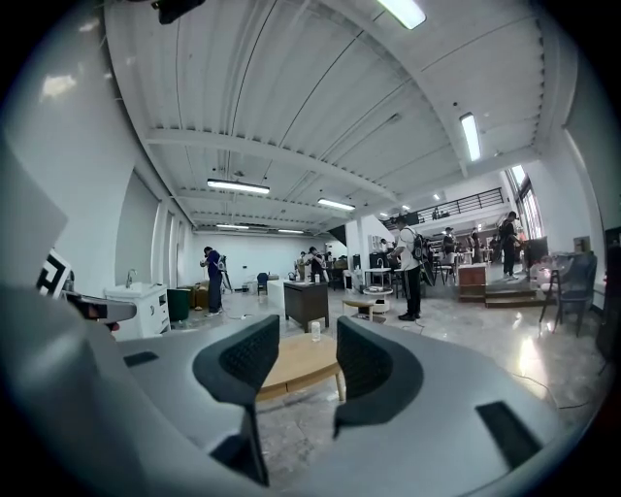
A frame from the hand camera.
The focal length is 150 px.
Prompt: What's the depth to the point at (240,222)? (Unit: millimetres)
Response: It's about 4981 mm away.

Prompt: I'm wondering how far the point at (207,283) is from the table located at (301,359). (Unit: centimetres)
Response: Straight line: 410.8 cm.

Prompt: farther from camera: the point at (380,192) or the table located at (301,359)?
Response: The point at (380,192), it's more distant.

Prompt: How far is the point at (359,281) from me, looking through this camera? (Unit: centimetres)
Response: About 469.0 cm.

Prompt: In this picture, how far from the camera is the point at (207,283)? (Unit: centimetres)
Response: 371.4 cm, roughly.

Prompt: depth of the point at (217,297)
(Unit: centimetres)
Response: Maybe 289.2 cm.

